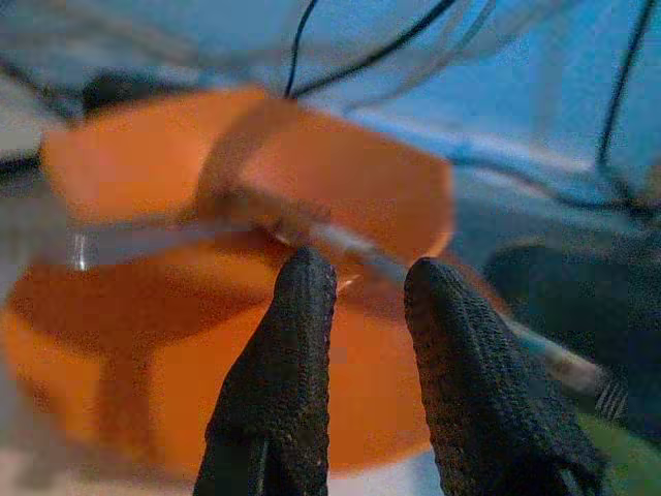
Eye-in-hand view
Depth reading at the slim metal utensil @ x=341, y=253? Use a full sentence.
Answer: The camera sees the slim metal utensil @ x=341, y=253 at a depth of 17 centimetres.
Tell me the distance between the camera and the surface at x=570, y=79. Use a full sentence.
Answer: In this image, the depth of the surface at x=570, y=79 is roughly 37 centimetres.
Estimate the camera's range to the surface at x=443, y=117. Use a full sentence.
Answer: The photo places the surface at x=443, y=117 at a depth of 40 centimetres.
I want the one farther from the camera, the surface at x=228, y=147 or the surface at x=568, y=135. Use a full sentence.
Answer: In terms of distance to the camera, between the surface at x=228, y=147 and the surface at x=568, y=135 the larger belongs to the surface at x=568, y=135.
How far is the surface at x=212, y=145 from me, looking through this camera? Use a full sentence.
Answer: The range from the camera to the surface at x=212, y=145 is 25 centimetres.
Work out how far the surface at x=23, y=236 is from the camera's viewpoint. Use a full sentence.
Answer: The surface at x=23, y=236 has a depth from the camera of 22 centimetres.
How far away from the viewer does the surface at x=435, y=250 sit? Use a full sentence.
Answer: Along the camera's viewing axis, the surface at x=435, y=250 is 20 centimetres out.
I'd like to know the distance between the slim metal utensil @ x=341, y=253 and the surface at x=23, y=236. Use a full sentence.
Answer: The surface at x=23, y=236 lies at a distance from the slim metal utensil @ x=341, y=253 of about 17 centimetres.
